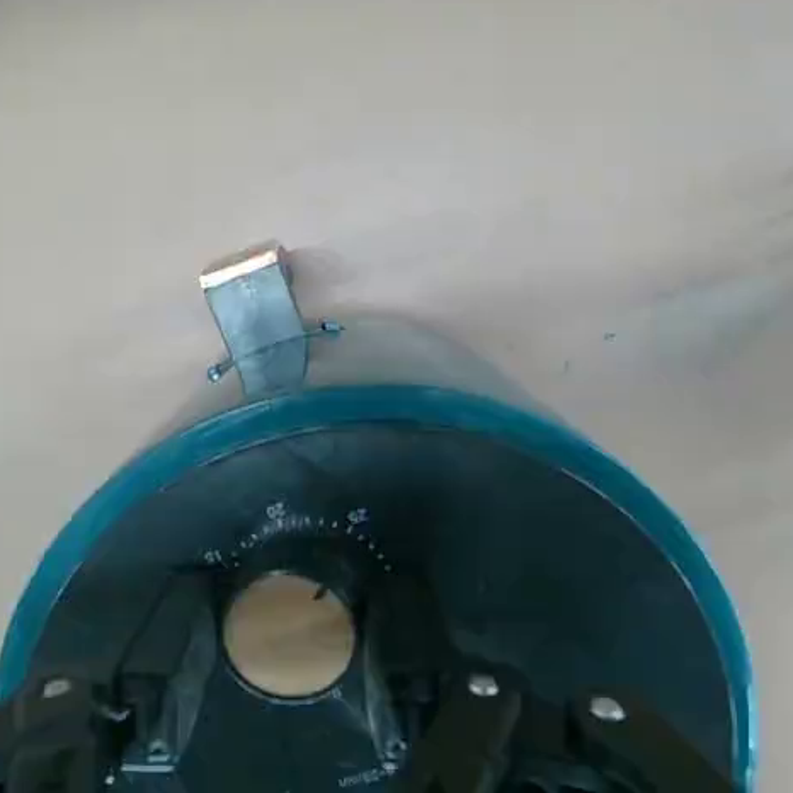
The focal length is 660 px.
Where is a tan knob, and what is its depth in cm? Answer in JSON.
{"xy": [286, 628], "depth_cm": 14.8}
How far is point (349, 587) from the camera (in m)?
0.150
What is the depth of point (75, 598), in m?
0.169
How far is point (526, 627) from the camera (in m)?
0.171
